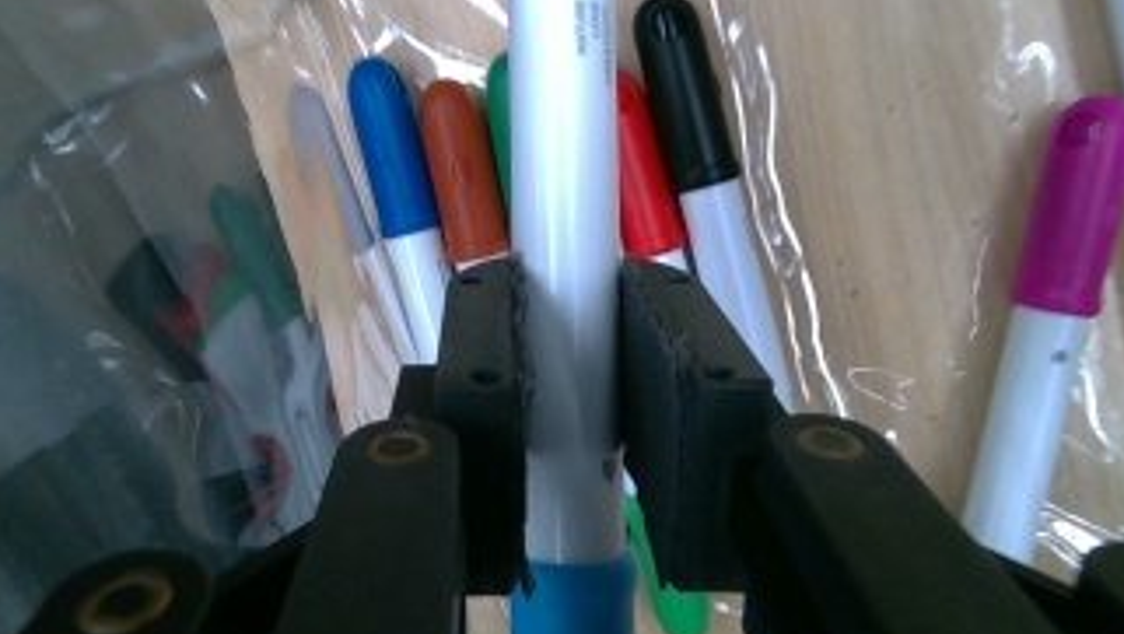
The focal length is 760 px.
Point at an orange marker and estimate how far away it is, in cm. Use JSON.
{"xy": [456, 134], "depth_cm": 18.9}
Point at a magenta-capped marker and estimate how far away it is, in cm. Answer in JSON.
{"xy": [1080, 204], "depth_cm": 16.0}
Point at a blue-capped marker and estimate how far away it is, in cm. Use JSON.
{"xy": [386, 131], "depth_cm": 19.2}
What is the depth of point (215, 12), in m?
0.216
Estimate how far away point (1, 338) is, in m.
0.217
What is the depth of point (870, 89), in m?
0.179
